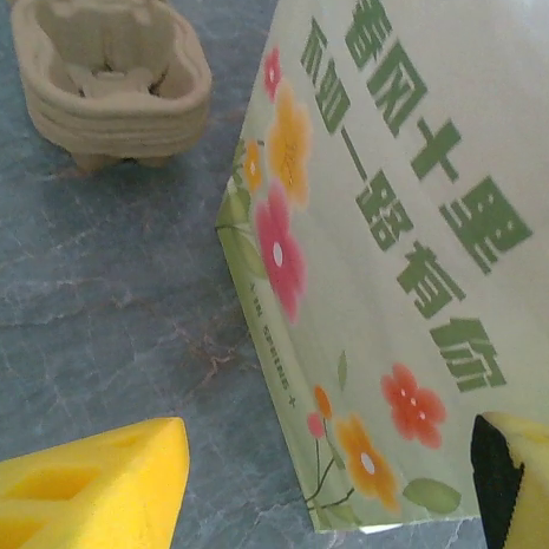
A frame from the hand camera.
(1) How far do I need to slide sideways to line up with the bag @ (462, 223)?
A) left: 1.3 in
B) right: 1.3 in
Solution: B) right: 1.3 in
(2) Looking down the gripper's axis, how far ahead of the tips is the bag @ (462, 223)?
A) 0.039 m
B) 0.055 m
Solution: A) 0.039 m
